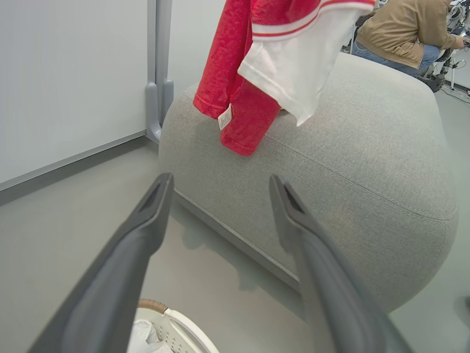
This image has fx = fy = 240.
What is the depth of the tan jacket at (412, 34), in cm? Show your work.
True size: about 67.4 cm
Endpoints: (358, 34), (450, 34)
Size in the image = 450 - 358 = 92 px
Distance = focal length * true size / size in the image = 240 * 67.4 / 92 = 175.8 cm
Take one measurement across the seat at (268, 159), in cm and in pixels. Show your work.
True size: about 52.0 cm
Endpoints: (162, 134), (456, 204)
Size in the image = sqrt((456 - 162)^2 + (204 - 134)^2) = 302 px
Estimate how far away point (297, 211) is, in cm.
8.5
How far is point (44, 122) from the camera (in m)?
0.54
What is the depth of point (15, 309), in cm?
40.9
